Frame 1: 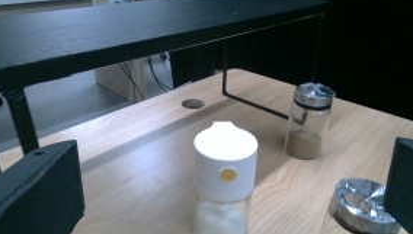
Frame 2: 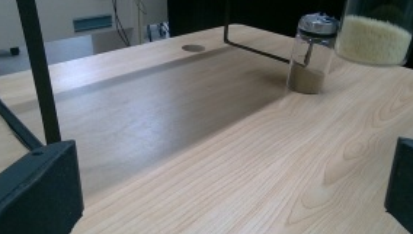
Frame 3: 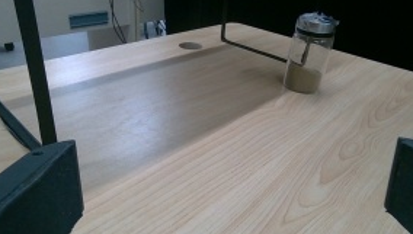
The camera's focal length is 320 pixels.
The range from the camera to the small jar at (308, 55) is 0.490 meters.
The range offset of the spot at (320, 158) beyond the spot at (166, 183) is 0.057 meters.
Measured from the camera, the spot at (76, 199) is 0.087 meters away.
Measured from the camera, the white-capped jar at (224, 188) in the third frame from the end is 0.294 meters away.
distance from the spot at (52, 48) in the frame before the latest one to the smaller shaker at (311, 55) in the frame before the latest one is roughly 2.136 meters
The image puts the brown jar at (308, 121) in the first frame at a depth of 0.492 meters.
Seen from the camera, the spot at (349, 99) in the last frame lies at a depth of 0.514 meters.
